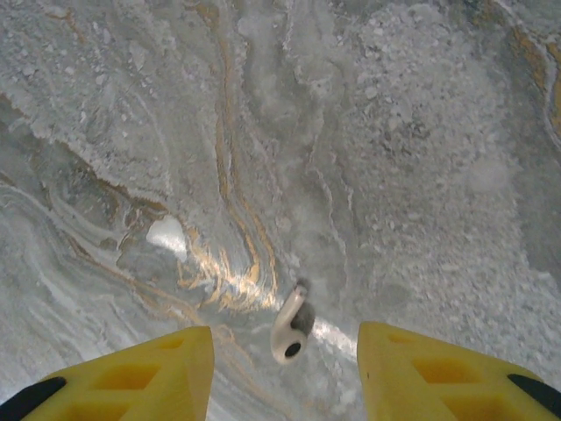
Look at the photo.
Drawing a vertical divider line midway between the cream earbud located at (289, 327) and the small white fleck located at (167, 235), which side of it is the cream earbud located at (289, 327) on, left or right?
Right

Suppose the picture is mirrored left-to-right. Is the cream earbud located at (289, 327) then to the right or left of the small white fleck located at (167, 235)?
Left

